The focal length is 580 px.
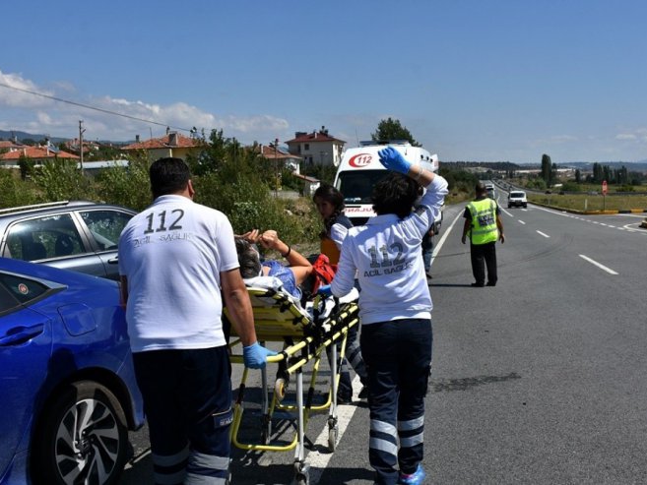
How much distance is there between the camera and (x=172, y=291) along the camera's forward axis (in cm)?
275

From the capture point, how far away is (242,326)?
2990 millimetres

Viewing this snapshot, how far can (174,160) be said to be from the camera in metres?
2.99

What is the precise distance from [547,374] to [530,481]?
2.22 m

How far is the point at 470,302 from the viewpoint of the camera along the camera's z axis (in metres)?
9.21

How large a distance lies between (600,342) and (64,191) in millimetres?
14140

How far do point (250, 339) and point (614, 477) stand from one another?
236 cm

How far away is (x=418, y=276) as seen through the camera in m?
3.47

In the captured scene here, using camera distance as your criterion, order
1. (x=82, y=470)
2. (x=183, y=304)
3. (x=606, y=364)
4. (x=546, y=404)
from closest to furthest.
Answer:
1. (x=183, y=304)
2. (x=82, y=470)
3. (x=546, y=404)
4. (x=606, y=364)

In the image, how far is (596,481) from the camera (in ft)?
11.3

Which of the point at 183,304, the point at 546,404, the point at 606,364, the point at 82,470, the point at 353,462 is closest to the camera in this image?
the point at 183,304

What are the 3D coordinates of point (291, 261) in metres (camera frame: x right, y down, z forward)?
(-0.25, 0.15, 4.58)

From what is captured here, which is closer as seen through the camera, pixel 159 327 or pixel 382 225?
pixel 159 327

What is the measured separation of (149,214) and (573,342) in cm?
540

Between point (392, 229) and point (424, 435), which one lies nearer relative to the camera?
point (392, 229)

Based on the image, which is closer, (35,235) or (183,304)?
(183,304)

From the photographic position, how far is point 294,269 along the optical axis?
4.48 m

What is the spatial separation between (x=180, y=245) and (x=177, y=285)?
0.63ft

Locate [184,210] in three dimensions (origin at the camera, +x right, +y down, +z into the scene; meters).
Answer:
(-0.67, -0.16, 2.79)

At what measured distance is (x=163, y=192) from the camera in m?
2.95

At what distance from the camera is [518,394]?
5.00 m

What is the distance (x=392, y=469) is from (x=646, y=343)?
14.5 feet

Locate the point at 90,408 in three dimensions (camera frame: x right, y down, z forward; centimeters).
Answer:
(-133, 95, 334)
